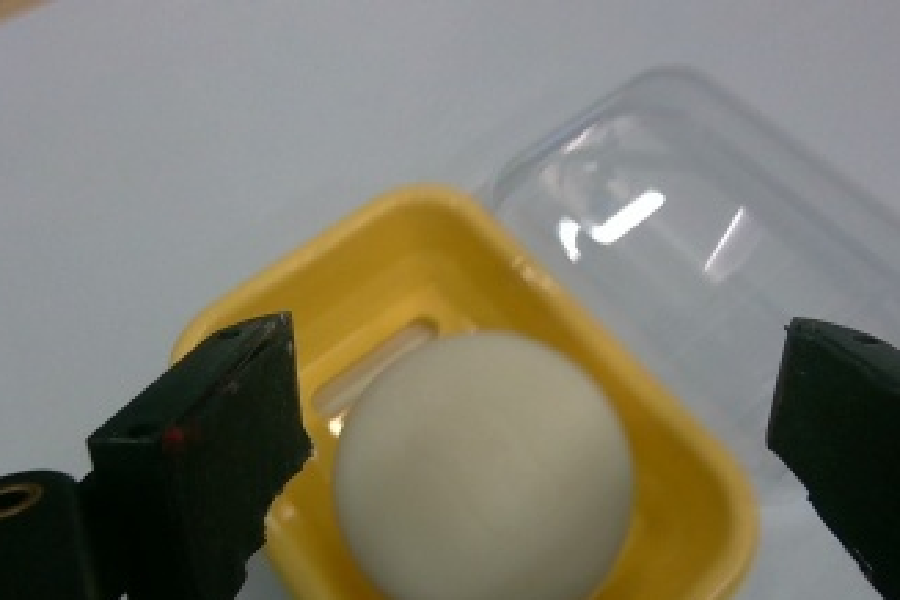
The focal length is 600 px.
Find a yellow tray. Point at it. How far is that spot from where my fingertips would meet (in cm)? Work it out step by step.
Where the fingertips would meet: pixel (532, 370), depth ≈ 11.4 cm
Yellow tray: pixel (414, 268), depth ≈ 17.8 cm
Forward = object depth − fingertip depth = 17.8 − 11.4 = 6.4 cm
Right of the fingertips ≈ -3.0 cm
Down from the fingertips ≈ -2.6 cm
Straight-line distance = √(forward² + right² + down²) = √(6.4² + (-3.0)² + (-2.6)²) = 7.5 cm
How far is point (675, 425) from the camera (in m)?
0.141
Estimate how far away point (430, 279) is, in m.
0.180
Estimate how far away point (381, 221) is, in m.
0.162
